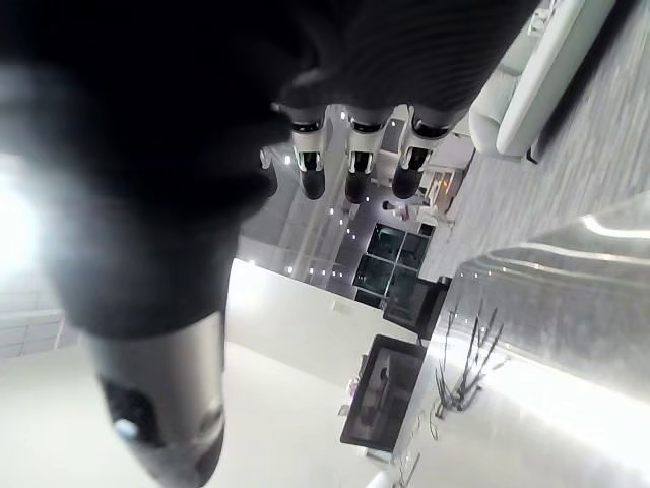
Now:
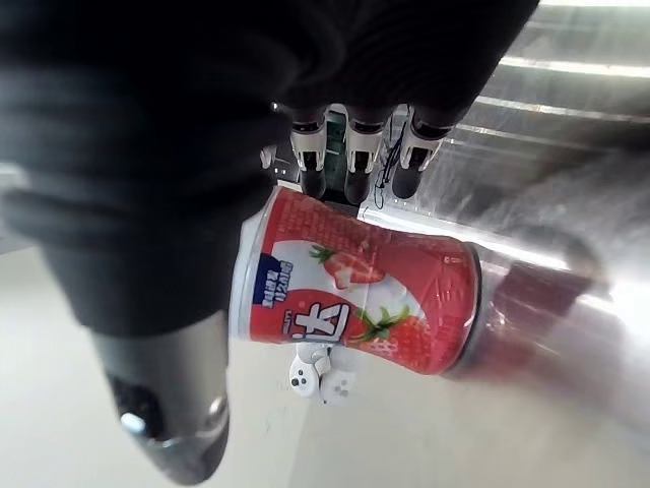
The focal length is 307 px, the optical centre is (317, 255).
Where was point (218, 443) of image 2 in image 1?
on the gripper
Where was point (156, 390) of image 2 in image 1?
on the gripper
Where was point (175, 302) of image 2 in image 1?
on the gripper
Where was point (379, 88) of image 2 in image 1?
on the gripper
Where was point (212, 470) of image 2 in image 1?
on the gripper
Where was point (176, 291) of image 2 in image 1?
on the gripper
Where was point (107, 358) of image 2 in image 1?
on the gripper
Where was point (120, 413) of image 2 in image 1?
on the gripper
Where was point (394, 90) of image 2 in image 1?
on the gripper
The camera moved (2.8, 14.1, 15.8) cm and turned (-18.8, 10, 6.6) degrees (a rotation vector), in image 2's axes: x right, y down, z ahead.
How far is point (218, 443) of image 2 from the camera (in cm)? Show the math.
Match in image 1: it moves with the camera, so can't triangulate
Depth ≈ 8.8 cm
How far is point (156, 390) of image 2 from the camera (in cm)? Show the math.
Match in image 1: it moves with the camera, so can't triangulate
Depth ≈ 7.2 cm
